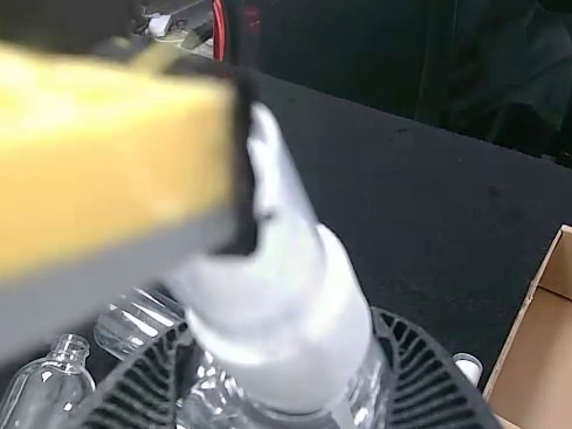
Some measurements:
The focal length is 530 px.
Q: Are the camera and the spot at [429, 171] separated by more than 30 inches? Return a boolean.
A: false
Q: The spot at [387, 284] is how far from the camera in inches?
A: 12.9 inches
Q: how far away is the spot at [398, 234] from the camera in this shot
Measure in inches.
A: 14.1 inches
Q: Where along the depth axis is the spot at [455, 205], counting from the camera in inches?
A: 14.9 inches
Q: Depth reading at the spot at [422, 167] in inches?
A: 16.0 inches
